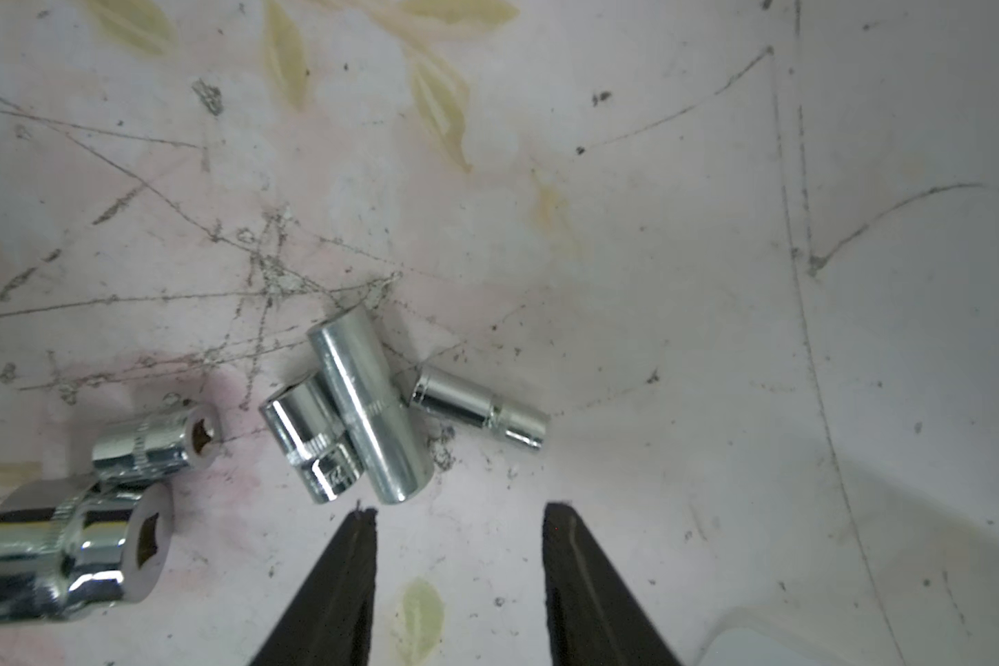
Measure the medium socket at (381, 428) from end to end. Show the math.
Physical span: about 4.7 cm
Endpoints: (332, 318), (411, 496)
Apparent span = sqrt((411 - 332)^2 + (496 - 318)^2) = 195 px
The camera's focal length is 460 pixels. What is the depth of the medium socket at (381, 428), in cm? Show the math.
Depth = focal length * physical span / apparent span = 460 * 4.7 / 195 = 11.1 cm
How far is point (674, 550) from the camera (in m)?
0.14
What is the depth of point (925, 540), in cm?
13.4
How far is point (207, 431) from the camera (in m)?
0.13
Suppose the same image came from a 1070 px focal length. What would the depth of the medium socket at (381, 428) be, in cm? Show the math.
Depth = focal length * physical span / apparent span = 1070 * 4.7 / 195 = 25.8 cm
